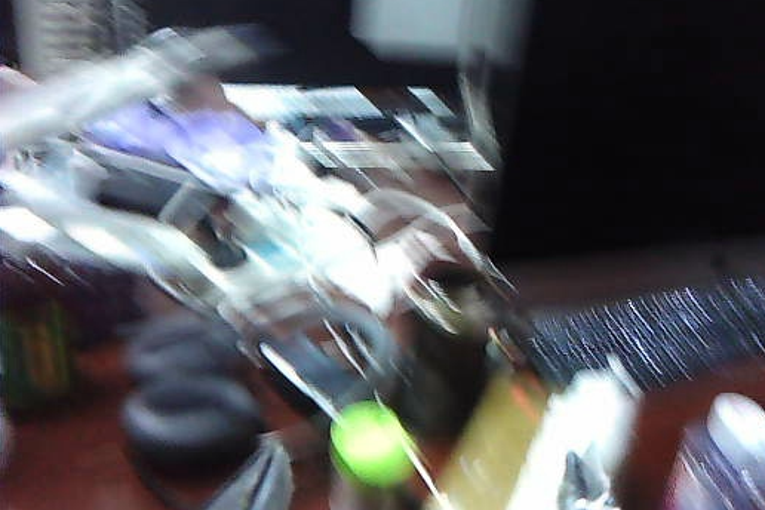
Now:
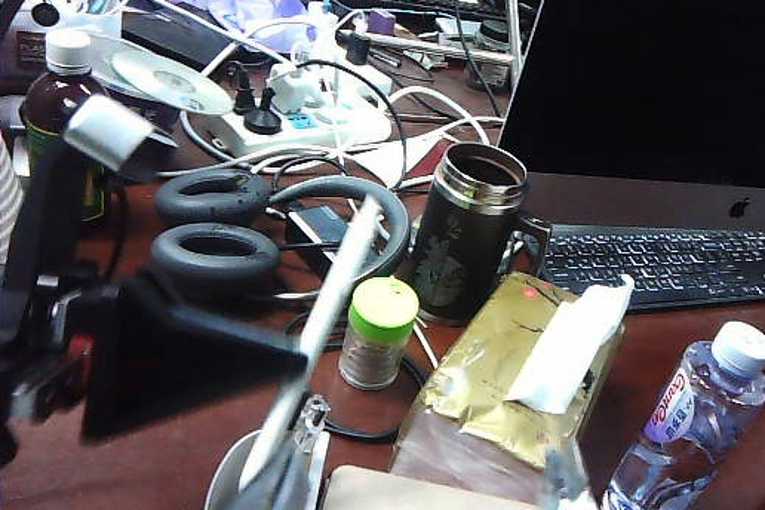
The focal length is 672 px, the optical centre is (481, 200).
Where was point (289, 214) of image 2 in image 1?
[261, 348]
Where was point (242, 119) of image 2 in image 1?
[204, 256]
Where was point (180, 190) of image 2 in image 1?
[143, 344]
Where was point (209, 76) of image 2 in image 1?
[167, 219]
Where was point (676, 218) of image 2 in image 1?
[660, 280]
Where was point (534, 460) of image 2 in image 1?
out of view
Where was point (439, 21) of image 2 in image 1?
[399, 120]
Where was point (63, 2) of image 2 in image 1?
[11, 171]
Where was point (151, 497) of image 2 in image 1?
out of view
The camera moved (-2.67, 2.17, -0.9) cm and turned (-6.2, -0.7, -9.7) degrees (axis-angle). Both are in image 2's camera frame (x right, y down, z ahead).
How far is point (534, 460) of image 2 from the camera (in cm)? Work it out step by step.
Match in image 1: out of view, so can't triangulate
Estimated depth ≈ 41.6 cm
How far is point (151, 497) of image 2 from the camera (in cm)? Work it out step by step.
Match in image 1: out of view, so can't triangulate
Estimated depth ≈ 42.2 cm
